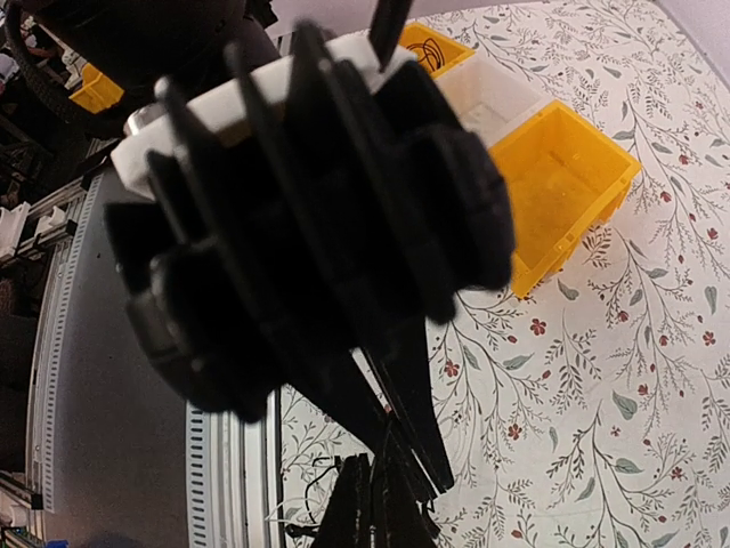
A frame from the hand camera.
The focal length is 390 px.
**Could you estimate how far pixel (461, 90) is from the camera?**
43.6 centimeters

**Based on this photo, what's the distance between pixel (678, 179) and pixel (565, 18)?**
35.2 centimeters

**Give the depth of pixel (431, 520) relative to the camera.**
31.5 centimeters

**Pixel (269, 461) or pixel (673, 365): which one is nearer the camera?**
pixel (673, 365)

